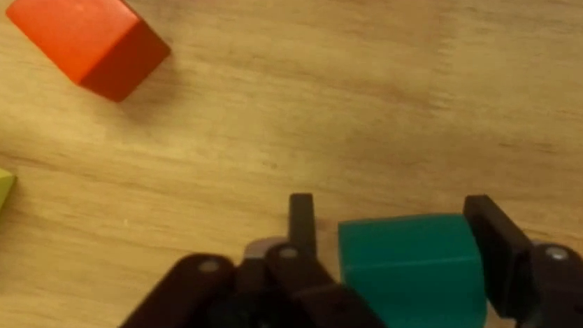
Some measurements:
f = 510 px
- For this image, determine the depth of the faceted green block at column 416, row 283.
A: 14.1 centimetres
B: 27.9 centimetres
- A
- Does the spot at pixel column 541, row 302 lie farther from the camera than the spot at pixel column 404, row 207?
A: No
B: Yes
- A
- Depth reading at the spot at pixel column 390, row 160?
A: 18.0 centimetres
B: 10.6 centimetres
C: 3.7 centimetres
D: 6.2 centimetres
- A
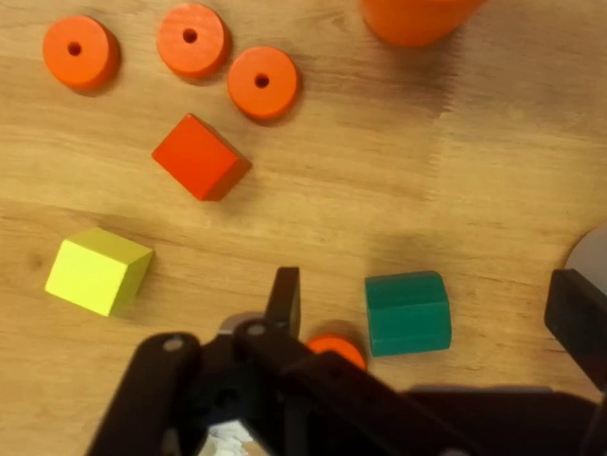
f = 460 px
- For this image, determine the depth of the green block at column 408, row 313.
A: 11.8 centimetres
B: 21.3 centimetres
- B
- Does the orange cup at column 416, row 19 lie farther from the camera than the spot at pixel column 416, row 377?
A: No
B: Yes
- A
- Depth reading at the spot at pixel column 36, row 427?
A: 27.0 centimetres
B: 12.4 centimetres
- A
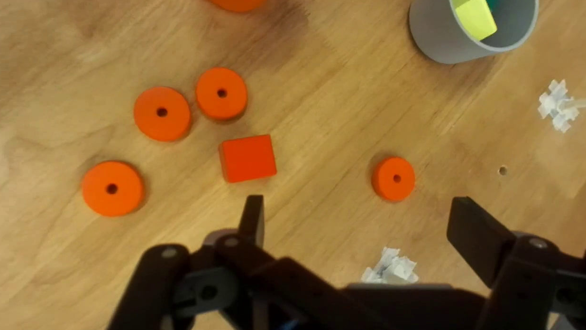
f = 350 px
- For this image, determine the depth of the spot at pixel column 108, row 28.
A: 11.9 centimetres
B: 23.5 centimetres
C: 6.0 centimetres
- B
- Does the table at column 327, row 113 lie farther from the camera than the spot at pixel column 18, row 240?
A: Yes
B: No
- A
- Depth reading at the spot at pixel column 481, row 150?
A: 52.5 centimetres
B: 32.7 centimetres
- B
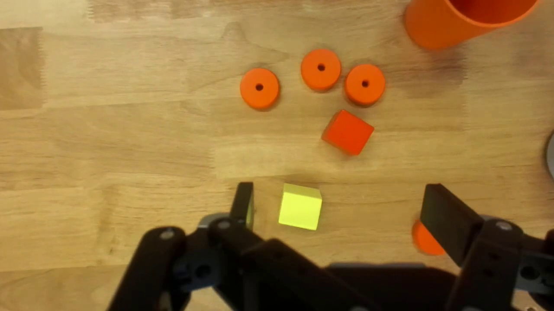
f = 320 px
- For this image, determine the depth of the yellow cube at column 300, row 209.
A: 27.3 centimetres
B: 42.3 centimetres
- A
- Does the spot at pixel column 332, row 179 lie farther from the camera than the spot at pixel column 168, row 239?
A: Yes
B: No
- A
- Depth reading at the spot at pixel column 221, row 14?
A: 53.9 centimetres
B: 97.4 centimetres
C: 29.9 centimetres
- C
